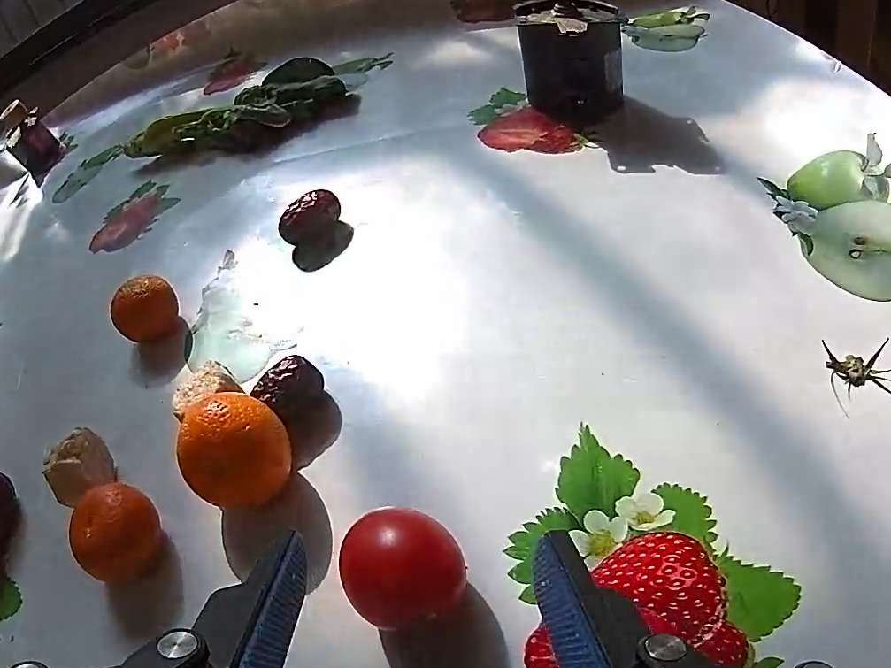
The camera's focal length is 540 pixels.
Operator: Which has the larger distance to the camera, the dark cylinder near (572, 63) or the red tomato near (403, 567)? Answer in a sentence.
Robot: The dark cylinder sits farther back.
Operator: Can you estimate how wide the red tomato near (403, 567) actually is? Tell me briefly.
Robot: Approximately 2.8 cm.
Operator: Checking: how far is the small stem scrap near (855, 368) from my camera right now? Tell me briefly.
Robot: Estimated at 13.9 cm.
